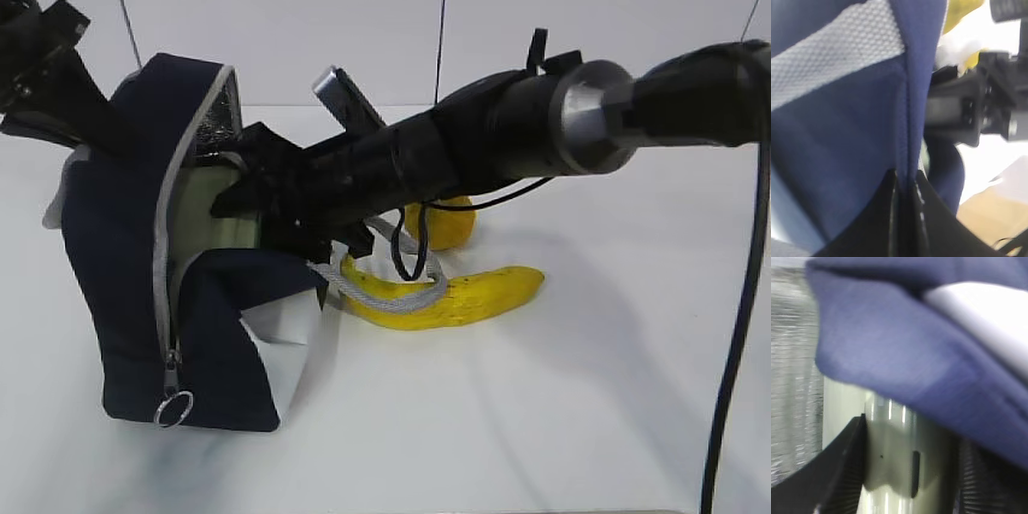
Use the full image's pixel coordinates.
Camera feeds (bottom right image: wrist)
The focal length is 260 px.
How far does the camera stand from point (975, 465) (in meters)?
0.086

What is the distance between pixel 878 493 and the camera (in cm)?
10.8

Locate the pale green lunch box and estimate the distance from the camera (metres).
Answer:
(894, 445), 0.103 metres

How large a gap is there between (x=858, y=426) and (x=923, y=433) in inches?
1.01

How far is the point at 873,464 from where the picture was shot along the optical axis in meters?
0.110

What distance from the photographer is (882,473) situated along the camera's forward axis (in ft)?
0.351

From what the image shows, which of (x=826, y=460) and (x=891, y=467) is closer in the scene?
(x=826, y=460)

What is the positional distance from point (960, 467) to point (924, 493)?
0.017 m

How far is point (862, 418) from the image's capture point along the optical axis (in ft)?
0.363

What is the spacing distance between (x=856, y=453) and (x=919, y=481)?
2.6cm

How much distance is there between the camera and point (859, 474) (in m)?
0.100

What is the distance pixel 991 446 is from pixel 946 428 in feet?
0.062

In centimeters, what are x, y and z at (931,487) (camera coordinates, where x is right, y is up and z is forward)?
(1.2, -3.9, 10.0)

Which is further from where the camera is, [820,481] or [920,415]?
[920,415]

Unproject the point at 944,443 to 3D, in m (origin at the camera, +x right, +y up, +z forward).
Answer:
(0.018, -0.022, 0.103)

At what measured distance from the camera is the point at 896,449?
4.02 inches

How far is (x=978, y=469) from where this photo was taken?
0.275ft
